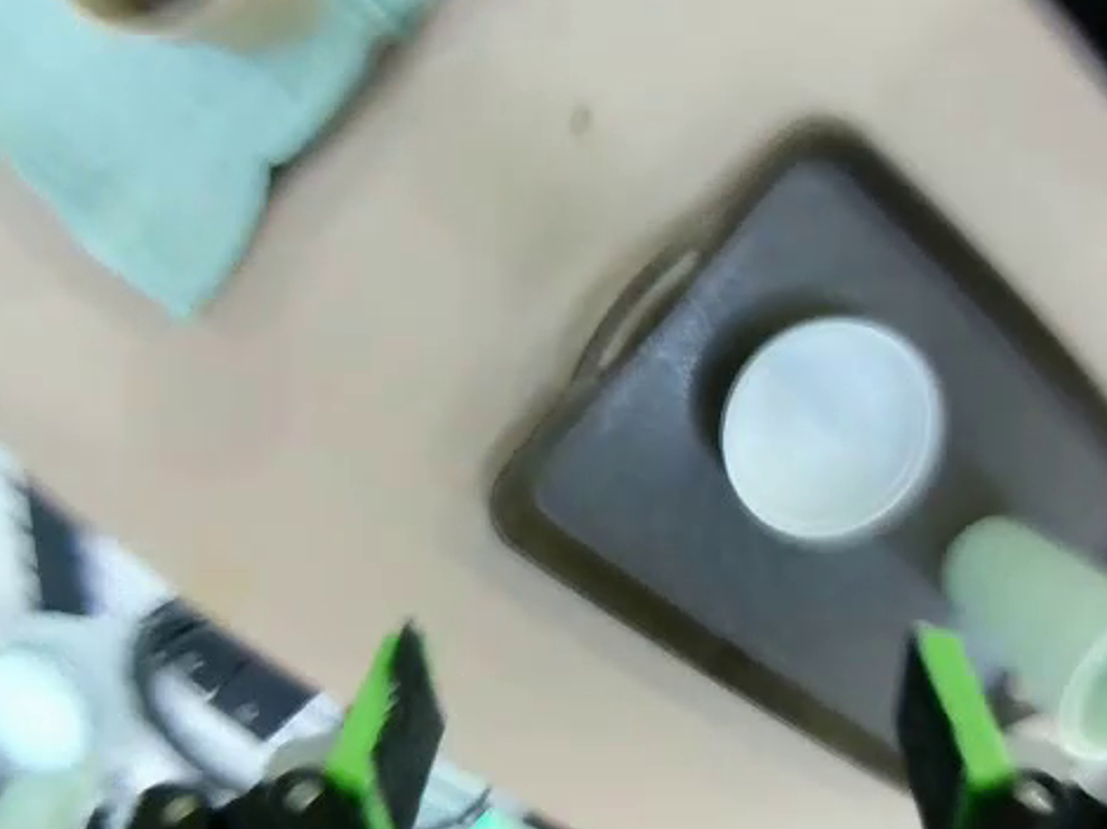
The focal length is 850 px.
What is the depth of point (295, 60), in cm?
37.7
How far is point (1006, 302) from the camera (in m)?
0.456
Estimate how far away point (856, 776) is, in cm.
56.2
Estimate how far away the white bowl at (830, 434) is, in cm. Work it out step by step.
Physical span ≈ 11.5 cm
Edges: (832, 319), (832, 540)
Span in pixels = 540 − 319 = 221 px
Distance from the camera = focal length × physical span / span in pixels = 850 × 11.5 / 221 = 44.2 cm
